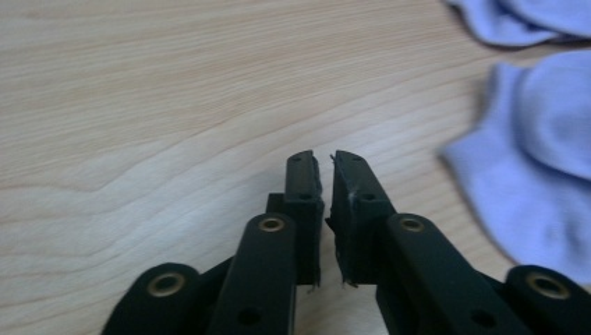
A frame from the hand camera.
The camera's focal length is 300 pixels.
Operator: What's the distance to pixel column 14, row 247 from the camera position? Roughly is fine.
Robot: 4 in
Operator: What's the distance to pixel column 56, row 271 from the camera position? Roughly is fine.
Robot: 4 in
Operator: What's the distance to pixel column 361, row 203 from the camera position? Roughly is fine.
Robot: 3 in
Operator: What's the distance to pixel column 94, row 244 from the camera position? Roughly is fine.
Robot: 4 in
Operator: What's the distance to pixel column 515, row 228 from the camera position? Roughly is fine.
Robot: 5 in
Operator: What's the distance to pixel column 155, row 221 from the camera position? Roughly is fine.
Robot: 5 in
